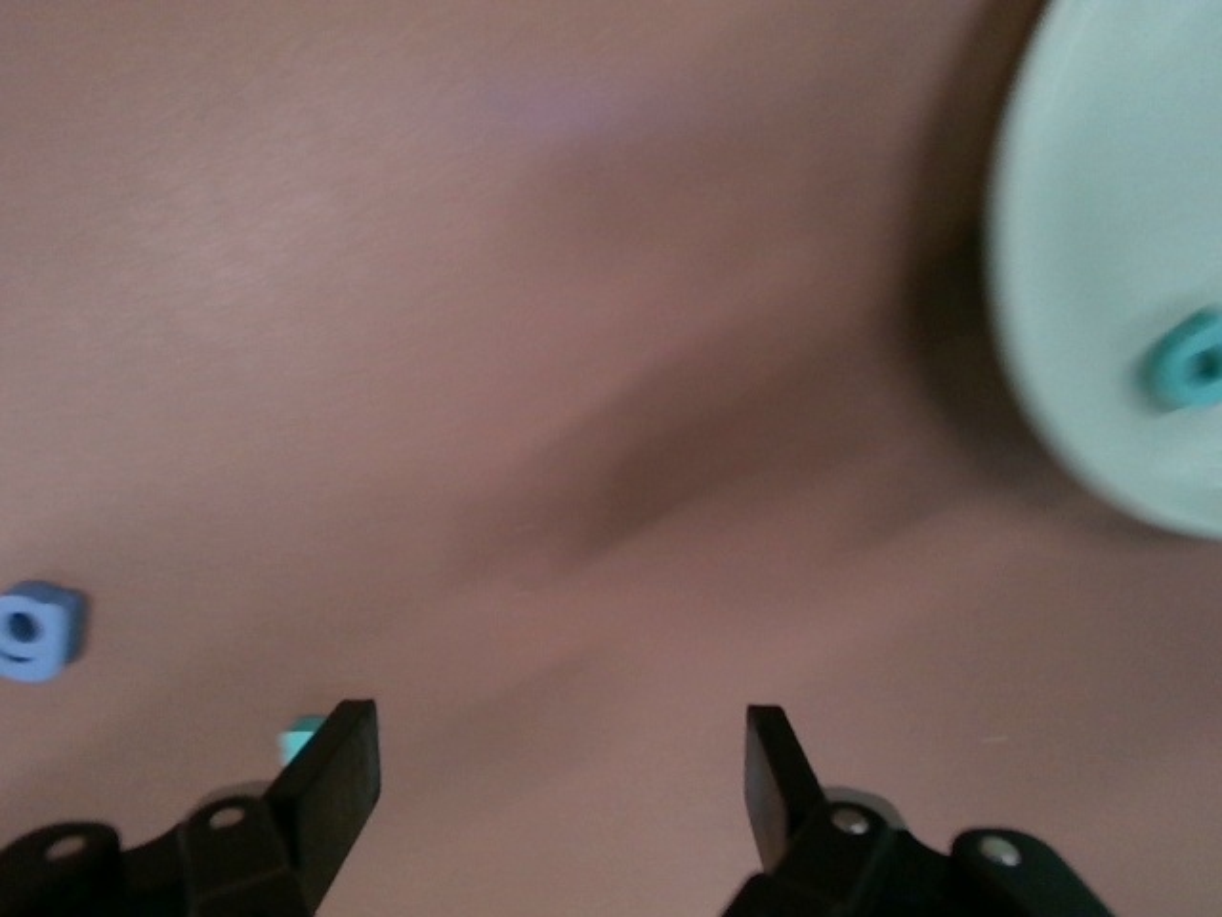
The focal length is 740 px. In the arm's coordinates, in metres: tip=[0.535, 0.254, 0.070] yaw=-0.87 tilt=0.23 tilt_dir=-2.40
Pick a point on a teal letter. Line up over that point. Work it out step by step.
Teal letter: at (1188, 360)
Spot straight below the gripper: (576, 568)
Offset right in the picture ~ 0.175 m
Offset up in the picture ~ 0.067 m
Picture right, in the arm's axes = (cos(yaw), sin(yaw)) = (cos(-0.87), sin(-0.87)) = (0.645, -0.764)
Picture up, in the arm's axes = (-sin(yaw), cos(yaw)) = (0.764, 0.645)
Move = offset right * picture right + offset up * picture up = 0.175 * (0.645, -0.764) + 0.067 * (0.764, 0.645) = (0.164, -0.090) m
Goal = tip + move = (0.535, 0.254) + (0.164, -0.090) = (0.699, 0.164) m
Distance to move = sqrt(0.164**2 + (-0.090)**2) = 0.187 m
Already lined up (within 0.02 m)? 0.187 >= 0.02, so no
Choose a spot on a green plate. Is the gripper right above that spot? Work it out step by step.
Green plate: at (1098, 249)
Spot straight below the gripper: (576, 568)
Offset right in the picture ~ 0.143 m
Offset up in the picture ~ 0.098 m
Picture right, in the arm's axes = (cos(yaw), sin(yaw)) = (cos(-0.87), sin(-0.87)) = (0.645, -0.764)
Picture up, in the arm's axes = (-sin(yaw), cos(yaw)) = (0.764, 0.645)
Move = offset right * picture right + offset up * picture up = 0.143 * (0.645, -0.764) + 0.098 * (0.764, 0.645) = (0.167, -0.046) m
Goal = tip + move = (0.535, 0.254) + (0.167, -0.046) = (0.702, 0.208) m
Distance to move = sqrt(0.167**2 + (-0.046)**2) = 0.173 m
Lined up (within 0.02 m)? 0.173 >= 0.02, so no
